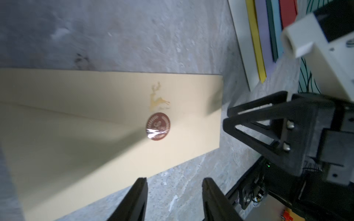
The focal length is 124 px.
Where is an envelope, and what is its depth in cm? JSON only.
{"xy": [95, 114], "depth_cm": 10.6}
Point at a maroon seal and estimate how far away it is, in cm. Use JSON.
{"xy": [157, 126], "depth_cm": 14.1}
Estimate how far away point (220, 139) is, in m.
0.210
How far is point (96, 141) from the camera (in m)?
0.110
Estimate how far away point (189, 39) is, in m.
0.144
